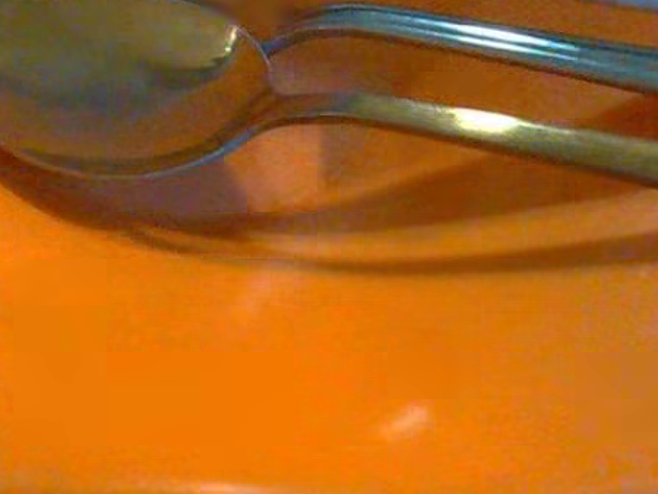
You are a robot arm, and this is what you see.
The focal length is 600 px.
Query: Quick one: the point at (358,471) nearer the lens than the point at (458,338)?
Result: Yes.
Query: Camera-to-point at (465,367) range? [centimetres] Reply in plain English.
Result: The point at (465,367) lies at roughly 11.7 centimetres from the camera.
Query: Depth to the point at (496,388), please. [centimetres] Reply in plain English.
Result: The point at (496,388) has a depth from the camera of 11.3 centimetres.
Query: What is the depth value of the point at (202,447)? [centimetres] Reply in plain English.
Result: Looking through the camera, the point at (202,447) is about 9.8 centimetres away.
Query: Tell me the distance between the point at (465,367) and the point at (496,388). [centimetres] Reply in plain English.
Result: A string stretched from the point at (465,367) to the point at (496,388) would measure 0.7 centimetres.
